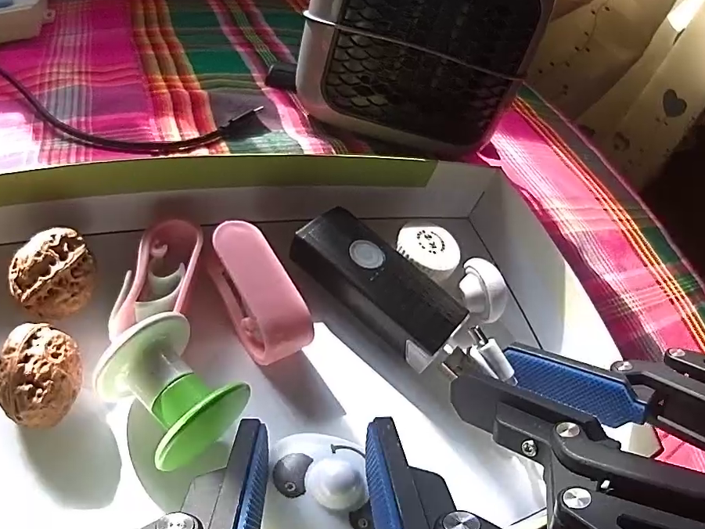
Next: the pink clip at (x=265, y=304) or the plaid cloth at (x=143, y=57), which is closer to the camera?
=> The pink clip is closer.
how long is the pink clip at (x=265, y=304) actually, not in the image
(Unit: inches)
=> Looks like 1.9 inches.
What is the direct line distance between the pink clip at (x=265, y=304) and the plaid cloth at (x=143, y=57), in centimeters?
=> My estimate is 21.5 centimeters.
